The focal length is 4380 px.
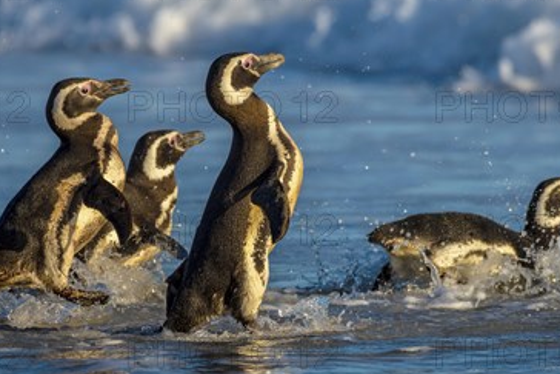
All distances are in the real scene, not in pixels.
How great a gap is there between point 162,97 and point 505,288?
39.4 ft

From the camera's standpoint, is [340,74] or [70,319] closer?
[70,319]

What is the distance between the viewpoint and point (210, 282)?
1689 centimetres

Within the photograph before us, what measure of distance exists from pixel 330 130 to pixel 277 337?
11.2 metres

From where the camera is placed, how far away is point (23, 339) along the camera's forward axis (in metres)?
16.6

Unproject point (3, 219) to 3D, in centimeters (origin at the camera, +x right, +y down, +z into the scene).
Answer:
(-115, 13, 1822)

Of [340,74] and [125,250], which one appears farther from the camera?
[340,74]

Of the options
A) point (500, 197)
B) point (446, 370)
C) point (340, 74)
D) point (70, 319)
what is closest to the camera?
point (446, 370)

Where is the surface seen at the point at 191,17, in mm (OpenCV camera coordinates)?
(-802, -1535, 39738)

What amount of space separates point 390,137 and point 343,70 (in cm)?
801

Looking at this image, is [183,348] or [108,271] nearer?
[183,348]

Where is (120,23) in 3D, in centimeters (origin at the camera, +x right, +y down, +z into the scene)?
(-146, -150, 4027)

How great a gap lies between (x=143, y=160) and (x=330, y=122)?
767 centimetres

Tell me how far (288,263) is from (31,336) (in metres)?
3.87

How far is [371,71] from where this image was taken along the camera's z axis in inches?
1365

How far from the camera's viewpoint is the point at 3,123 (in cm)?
2861

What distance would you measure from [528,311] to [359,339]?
4.49 feet

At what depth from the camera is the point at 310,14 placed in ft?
126

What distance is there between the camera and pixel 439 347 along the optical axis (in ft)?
52.9

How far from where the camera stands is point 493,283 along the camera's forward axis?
62.2ft

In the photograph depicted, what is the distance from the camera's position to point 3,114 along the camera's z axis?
29.4m

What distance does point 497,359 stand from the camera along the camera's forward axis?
15.5m

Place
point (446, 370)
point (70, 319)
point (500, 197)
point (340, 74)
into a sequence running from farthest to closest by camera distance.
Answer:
point (340, 74) → point (500, 197) → point (70, 319) → point (446, 370)
